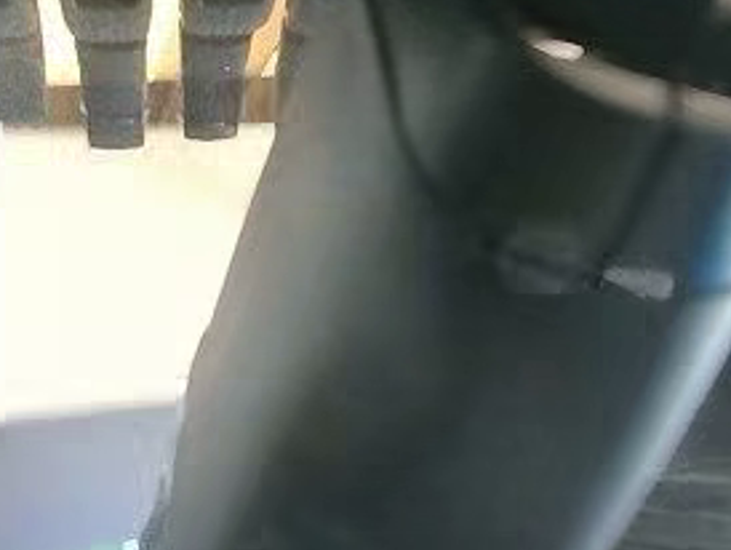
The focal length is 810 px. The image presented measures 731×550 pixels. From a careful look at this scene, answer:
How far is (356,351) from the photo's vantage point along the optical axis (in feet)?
0.203

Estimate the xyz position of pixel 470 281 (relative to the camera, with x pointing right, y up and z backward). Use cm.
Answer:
(0.7, 0.0, -5.6)

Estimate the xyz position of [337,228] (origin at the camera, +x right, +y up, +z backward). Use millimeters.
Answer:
(-2, 3, -60)

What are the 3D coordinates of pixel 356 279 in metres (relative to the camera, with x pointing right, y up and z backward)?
(-0.001, 0.000, -0.060)

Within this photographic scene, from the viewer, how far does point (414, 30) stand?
2.16 inches

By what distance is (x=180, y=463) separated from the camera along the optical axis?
84mm

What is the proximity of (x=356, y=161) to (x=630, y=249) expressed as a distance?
0.060ft

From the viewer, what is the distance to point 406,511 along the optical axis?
0.222 feet

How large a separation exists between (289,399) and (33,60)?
0.070 metres

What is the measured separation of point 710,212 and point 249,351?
0.118 feet

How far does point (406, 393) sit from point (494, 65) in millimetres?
24

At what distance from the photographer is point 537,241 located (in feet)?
0.176

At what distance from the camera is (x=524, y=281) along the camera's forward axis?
0.181 feet

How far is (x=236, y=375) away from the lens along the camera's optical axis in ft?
0.234

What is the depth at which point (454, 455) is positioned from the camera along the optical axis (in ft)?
0.208

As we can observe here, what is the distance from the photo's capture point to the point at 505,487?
65 mm
